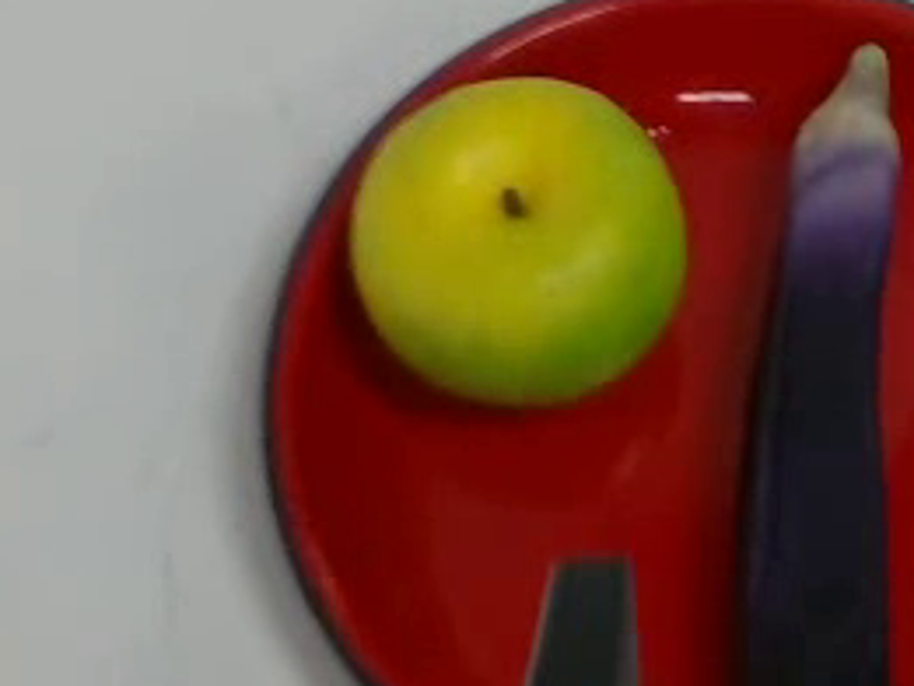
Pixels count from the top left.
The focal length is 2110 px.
> If the glossy purple eggplant at (817, 456) were moved slightly rightward in the frame, would it get farther from the green-yellow apple at (516, 243) in the image?
yes
> If the glossy purple eggplant at (817, 456) were shoved to the right across the picture, would it head toward the middle or the edge?
the edge
> If someone viewed this photo upside down, would the green-yellow apple at (516, 243) look lower than the glossy purple eggplant at (817, 456) to them?
yes
